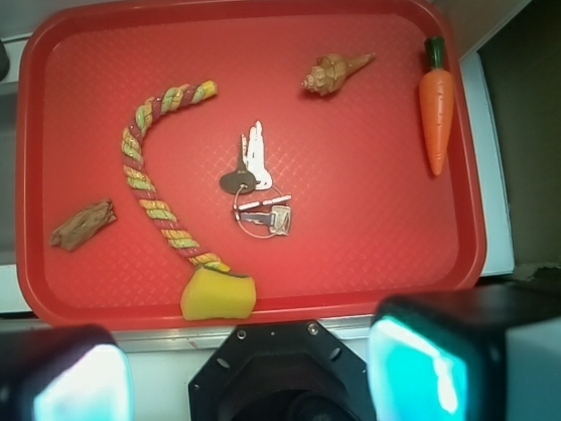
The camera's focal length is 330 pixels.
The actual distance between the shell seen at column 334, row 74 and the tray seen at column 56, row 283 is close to 0.30 metres.
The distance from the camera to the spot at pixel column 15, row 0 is 0.27 metres.
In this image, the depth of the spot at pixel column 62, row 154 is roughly 0.29 metres.
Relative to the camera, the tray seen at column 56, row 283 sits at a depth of 0.27 metres.
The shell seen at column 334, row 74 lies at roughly 0.29 metres from the camera.
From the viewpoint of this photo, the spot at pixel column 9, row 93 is 0.29 metres away.
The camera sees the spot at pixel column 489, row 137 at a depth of 0.32 metres.
